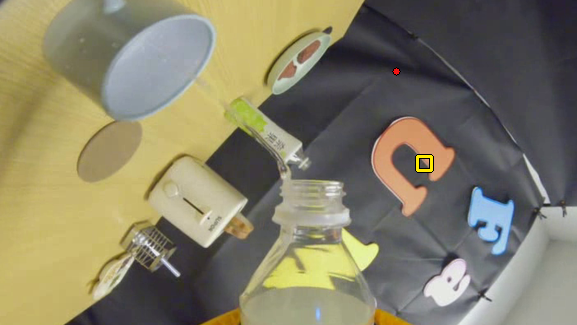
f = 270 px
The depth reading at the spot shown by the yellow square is 0.848 m.
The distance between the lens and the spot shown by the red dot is 0.818 m.
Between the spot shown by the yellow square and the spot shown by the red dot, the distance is 0.386 m.
